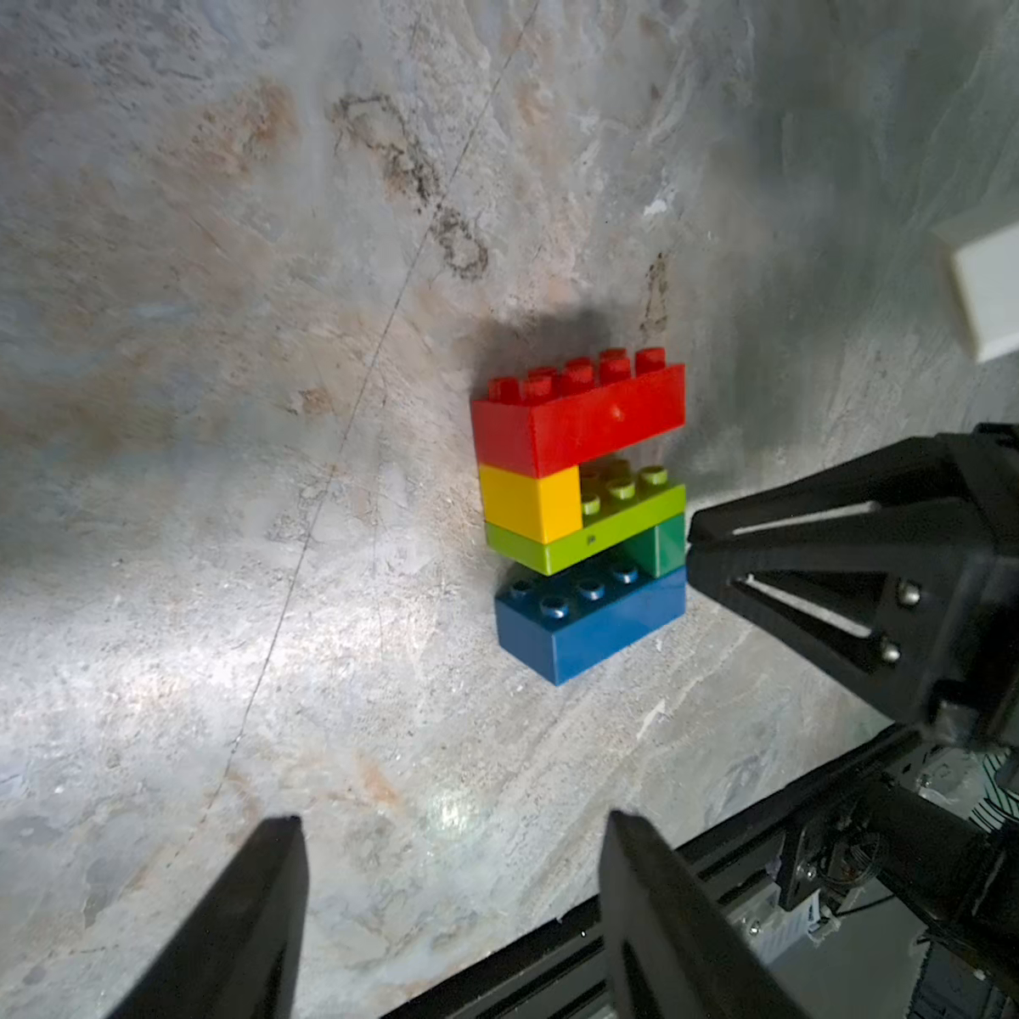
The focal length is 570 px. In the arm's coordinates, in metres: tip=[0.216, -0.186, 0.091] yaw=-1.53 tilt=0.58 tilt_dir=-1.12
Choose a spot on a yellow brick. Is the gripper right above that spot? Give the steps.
Yellow brick: pixel (526, 503)
Spot straight below the gripper: (297, 640)
Gap right in the picture: about 0.065 m
Gap up in the picture: about 0.034 m
Picture right, in the arm's axes = (cos(yaw), sin(yaw)) = (cos(-1.53), sin(-1.53)) = (0.041, -0.999)
Picture up, in the arm's axes = (-sin(yaw), cos(yaw)) = (0.999, 0.041)
Move = gap right * picture right + gap up * picture up = 0.065 * (0.041, -0.999) + 0.034 * (0.999, 0.041) = (0.037, -0.064) m
Target = tip + move = (0.216, -0.186) + (0.037, -0.064) = (0.253, -0.250) m
Length of the move = sqrt(0.037^2 + (-0.064)^2) = 0.074 m
Lined up (within 0.02 m)? 0.074 >= 0.02, so no
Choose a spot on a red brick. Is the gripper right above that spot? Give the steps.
Red brick: pixel (581, 422)
Spot straight below the gripper: (297, 640)
Gap right in the picture: about 0.080 m
Gap up in the picture: about 0.056 m
Picture right, in the arm's axes = (cos(yaw), sin(yaw)) = (cos(-1.53), sin(-1.53)) = (0.041, -0.999)
Picture up, in the arm's axes = (-sin(yaw), cos(yaw)) = (0.999, 0.041)
Move = gap right * picture right + gap up * picture up = 0.080 * (0.041, -0.999) + 0.056 * (0.999, 0.041) = (0.059, -0.078) m
Target = tip + move = (0.216, -0.186) + (0.059, -0.078) = (0.275, -0.264) m
Length of the move = sqrt(0.059^2 + (-0.078)^2) = 0.098 m
Lined up (within 0.02 m)? 0.098 >= 0.02, so no
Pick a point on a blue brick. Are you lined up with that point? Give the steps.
Blue brick: pixel (598, 626)
Spot straight below the gripper: (297, 640)
Gap right in the picture: about 0.092 m
Gap up in the picture: about -0.008 m, after correcting for the viewing angle (in raw pixels, the point is above the landing spot)
Picture right, in the arm's axes = (cos(yaw), sin(yaw)) = (cos(-1.53), sin(-1.53)) = (0.041, -0.999)
Picture up, in the arm's axes = (-sin(yaw), cos(yaw)) = (0.999, 0.041)
Move = gap right * picture right + gap up * picture up = 0.092 * (0.041, -0.999) + (-0.008) * (0.999, 0.041) = (-0.004, -0.092) m
Target = tip + move = (0.216, -0.186) + (-0.004, -0.092) = (0.212, -0.278) m
Length of the move = sqrt((-0.004)^2 + (-0.092)^2) = 0.092 m
Lined up (within 0.02 m)? 0.092 >= 0.02, so no
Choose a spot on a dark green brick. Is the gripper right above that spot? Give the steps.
Dark green brick: pixel (661, 545)
Spot straight below the gripper: (297, 640)
Gap right in the picture: about 0.120 m
Gap up in the picture: about 0.014 m
Picture right, in the arm's axes = (cos(yaw), sin(yaw)) = (cos(-1.53), sin(-1.53)) = (0.041, -0.999)
Picture up, in the arm's axes = (-sin(yaw), cos(yaw)) = (0.999, 0.041)
Move = gap right * picture right + gap up * picture up = 0.120 * (0.041, -0.999) + 0.014 * (0.999, 0.041) = (0.019, -0.119) m
Target = tip + move = (0.216, -0.186) + (0.019, -0.119) = (0.235, -0.305) m
Length of the move = sqrt(0.019^2 + (-0.119)^2) = 0.121 m
Lined up (within 0.02 m)? 0.121 >= 0.02, so no
